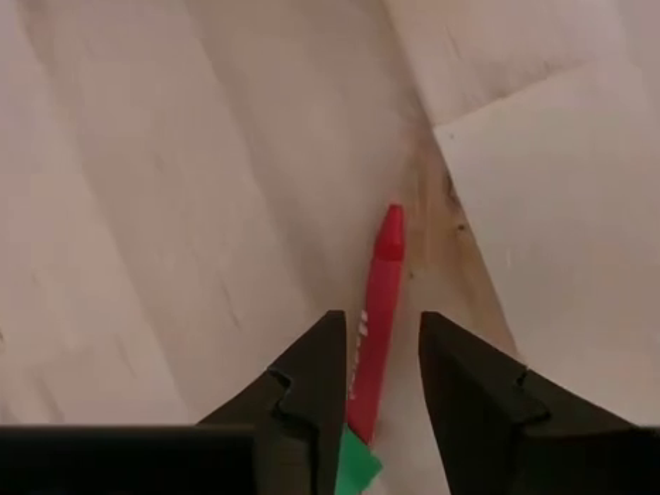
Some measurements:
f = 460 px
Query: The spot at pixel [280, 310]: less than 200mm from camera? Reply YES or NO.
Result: YES.
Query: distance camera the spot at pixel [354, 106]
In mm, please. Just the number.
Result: 110
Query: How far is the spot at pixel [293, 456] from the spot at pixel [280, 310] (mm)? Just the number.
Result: 74
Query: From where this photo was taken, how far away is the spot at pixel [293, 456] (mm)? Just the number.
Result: 45
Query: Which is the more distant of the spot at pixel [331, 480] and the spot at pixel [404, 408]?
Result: spot at pixel [404, 408]
